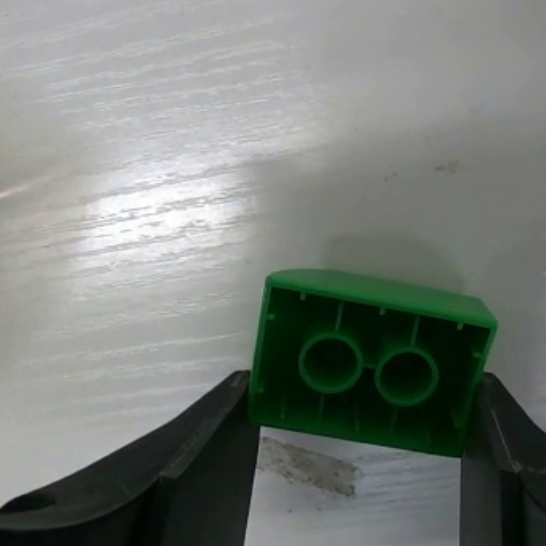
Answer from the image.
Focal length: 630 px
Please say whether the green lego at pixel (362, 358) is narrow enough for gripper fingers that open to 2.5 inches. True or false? true
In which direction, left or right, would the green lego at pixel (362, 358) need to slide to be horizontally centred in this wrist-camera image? left
